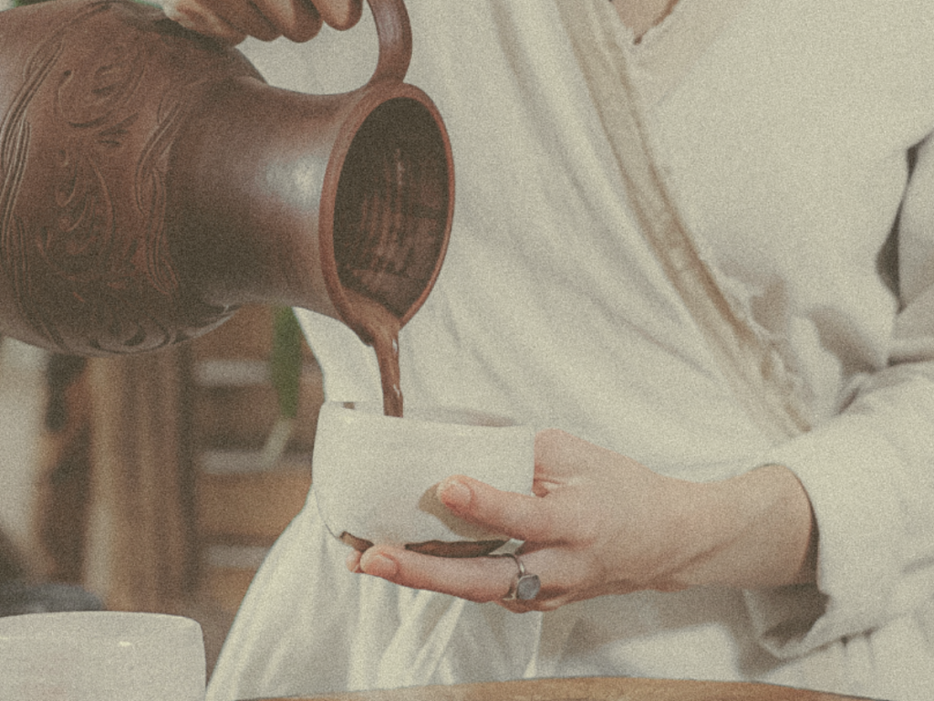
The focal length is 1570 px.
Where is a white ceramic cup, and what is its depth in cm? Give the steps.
Position in the image: (409, 473)
Opposite edges: (312, 476), (533, 469)
Apparent size = sqrt((533 - 312)^2 + (476 - 469)^2) = 221 px
True size: about 10.3 cm
Distance from the camera = focal length * true size / apparent size = 1570 * 10.3 / 221 = 73.2 cm
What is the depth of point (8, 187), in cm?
72.5
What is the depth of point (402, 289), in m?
0.812
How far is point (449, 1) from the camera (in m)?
0.954
